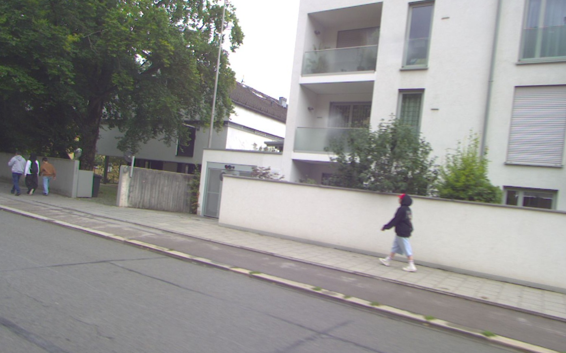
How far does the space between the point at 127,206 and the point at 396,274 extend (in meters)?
11.7

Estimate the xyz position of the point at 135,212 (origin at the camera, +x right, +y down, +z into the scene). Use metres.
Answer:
(-5.28, 1.26, 14.58)

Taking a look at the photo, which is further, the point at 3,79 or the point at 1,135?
the point at 1,135

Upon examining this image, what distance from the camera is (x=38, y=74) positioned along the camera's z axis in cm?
1846

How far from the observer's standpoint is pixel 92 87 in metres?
21.2

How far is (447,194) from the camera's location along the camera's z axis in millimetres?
9523

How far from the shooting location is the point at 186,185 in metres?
18.6

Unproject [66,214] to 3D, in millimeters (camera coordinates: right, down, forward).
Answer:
(-6641, 1138, 12610)

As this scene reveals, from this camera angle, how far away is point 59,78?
19.5 metres

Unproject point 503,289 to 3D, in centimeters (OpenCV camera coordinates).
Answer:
(439, 216, 768)

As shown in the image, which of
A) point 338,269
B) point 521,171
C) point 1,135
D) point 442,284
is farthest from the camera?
point 1,135

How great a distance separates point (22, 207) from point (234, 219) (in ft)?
22.8

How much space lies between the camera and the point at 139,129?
19.8 m

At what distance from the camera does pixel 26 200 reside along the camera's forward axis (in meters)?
15.1

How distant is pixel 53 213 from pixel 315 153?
8938 millimetres

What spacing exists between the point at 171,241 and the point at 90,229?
235 centimetres

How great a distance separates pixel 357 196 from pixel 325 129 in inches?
271

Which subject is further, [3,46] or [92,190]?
[92,190]

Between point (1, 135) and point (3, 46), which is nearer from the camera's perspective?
point (3, 46)

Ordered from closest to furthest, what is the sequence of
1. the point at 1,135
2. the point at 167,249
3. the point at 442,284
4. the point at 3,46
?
the point at 442,284 < the point at 167,249 < the point at 3,46 < the point at 1,135

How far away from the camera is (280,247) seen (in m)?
9.98

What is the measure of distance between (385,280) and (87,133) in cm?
1874

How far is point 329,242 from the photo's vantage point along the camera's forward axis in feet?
35.5
